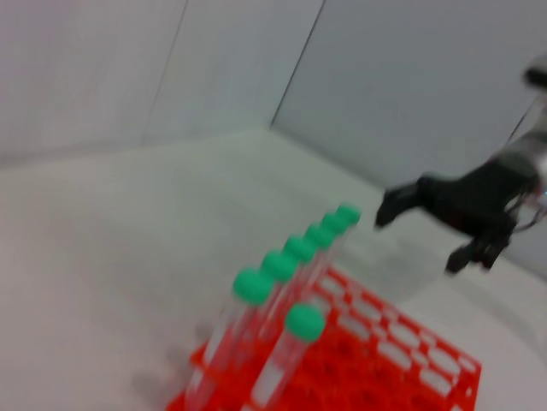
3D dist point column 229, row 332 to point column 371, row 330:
0.171m
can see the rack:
Y
